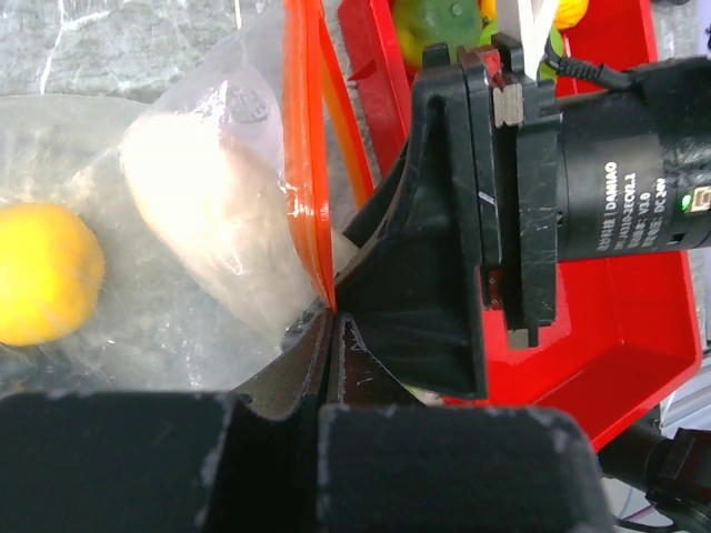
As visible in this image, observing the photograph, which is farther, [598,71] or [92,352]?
[92,352]

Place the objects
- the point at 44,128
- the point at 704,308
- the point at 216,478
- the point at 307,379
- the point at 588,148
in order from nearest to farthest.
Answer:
the point at 216,478 → the point at 307,379 → the point at 588,148 → the point at 44,128 → the point at 704,308

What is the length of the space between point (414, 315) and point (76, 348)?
240mm

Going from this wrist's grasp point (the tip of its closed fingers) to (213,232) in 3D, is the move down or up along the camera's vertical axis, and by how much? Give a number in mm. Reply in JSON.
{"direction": "up", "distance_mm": 31}

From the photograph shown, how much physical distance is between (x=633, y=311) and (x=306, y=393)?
0.518 m

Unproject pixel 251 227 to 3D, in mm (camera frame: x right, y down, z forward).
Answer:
(-37, -15, 159)

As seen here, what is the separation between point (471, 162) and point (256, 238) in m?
0.085

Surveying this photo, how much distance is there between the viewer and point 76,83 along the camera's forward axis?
0.271m

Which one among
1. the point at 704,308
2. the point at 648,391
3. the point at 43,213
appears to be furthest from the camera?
the point at 704,308

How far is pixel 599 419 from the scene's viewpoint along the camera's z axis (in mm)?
408

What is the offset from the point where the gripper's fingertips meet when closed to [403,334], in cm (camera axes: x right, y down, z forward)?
(2.3, 0.5, 0.1)

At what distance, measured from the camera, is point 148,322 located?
294mm

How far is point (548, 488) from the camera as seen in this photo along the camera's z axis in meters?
0.029

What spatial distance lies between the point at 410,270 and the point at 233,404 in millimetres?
106

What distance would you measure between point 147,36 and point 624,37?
0.414 meters

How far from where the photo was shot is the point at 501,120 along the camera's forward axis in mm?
107

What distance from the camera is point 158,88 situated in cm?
29.1

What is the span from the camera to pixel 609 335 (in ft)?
1.635

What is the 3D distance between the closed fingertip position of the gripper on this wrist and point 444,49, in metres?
0.111

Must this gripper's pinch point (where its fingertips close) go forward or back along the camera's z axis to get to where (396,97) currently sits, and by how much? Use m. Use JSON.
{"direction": "forward", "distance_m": 0.132}

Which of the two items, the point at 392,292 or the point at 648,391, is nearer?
the point at 392,292

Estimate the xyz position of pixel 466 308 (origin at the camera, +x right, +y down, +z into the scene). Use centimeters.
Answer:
(3.5, 1.2, 13.6)

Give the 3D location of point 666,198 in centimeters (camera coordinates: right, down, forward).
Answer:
(8.9, -2.0, 12.3)

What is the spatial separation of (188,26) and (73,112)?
9.7 cm

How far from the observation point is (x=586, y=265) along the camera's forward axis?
477 millimetres

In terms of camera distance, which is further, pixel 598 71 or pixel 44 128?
pixel 44 128

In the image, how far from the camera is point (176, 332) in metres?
0.302
